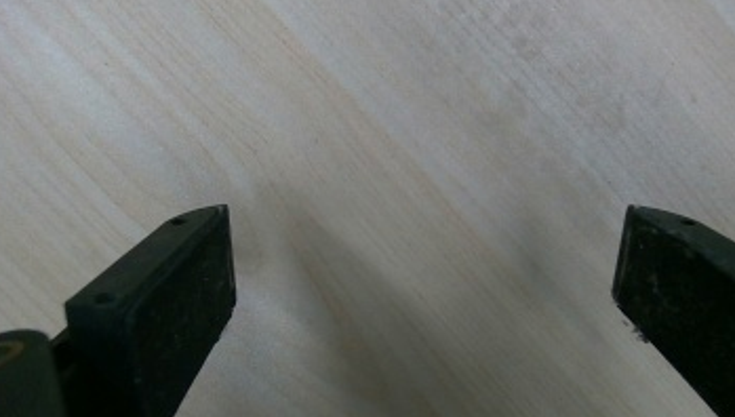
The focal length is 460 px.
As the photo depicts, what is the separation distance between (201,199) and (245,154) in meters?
0.016

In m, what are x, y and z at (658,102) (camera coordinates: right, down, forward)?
(0.074, -0.027, 0.113)

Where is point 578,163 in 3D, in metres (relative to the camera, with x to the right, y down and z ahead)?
(0.054, -0.012, 0.115)

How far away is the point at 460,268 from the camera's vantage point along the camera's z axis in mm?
119

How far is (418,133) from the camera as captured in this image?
0.115 meters

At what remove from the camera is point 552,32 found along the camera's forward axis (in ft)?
0.365

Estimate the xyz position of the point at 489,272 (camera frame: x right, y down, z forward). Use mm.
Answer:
(32, 17, 119)

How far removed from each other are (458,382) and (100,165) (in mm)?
108

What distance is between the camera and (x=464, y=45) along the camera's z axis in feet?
0.368

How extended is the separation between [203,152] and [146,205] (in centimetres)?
2.0

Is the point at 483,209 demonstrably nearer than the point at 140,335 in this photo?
No

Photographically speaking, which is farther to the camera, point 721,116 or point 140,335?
point 721,116

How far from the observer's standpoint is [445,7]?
0.111 m

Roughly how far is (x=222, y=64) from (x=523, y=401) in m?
0.118

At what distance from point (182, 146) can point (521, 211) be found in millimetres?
88

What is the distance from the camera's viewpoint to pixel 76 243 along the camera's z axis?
0.120 m

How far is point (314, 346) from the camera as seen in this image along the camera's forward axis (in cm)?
12.2

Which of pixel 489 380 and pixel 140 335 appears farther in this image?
pixel 489 380

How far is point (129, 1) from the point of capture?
0.112 m

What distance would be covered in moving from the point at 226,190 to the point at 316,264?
3.0 cm

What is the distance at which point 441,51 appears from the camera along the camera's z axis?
0.112m
